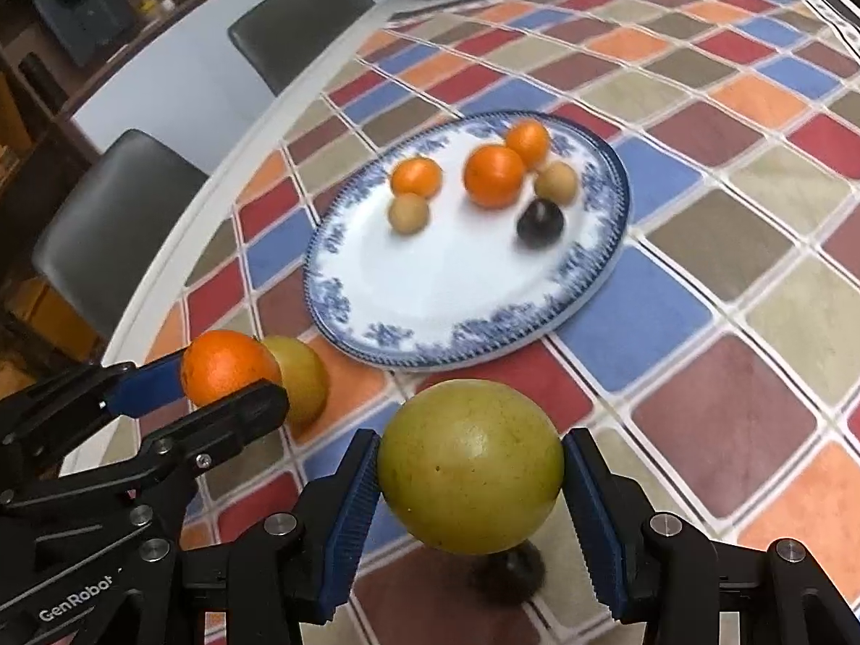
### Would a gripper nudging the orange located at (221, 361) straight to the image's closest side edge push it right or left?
left

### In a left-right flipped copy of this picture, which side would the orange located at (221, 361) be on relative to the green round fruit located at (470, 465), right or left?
right

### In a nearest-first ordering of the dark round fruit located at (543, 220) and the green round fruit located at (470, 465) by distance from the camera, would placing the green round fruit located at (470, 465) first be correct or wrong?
correct

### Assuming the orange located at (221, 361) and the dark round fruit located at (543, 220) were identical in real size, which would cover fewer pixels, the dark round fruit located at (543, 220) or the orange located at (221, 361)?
the dark round fruit

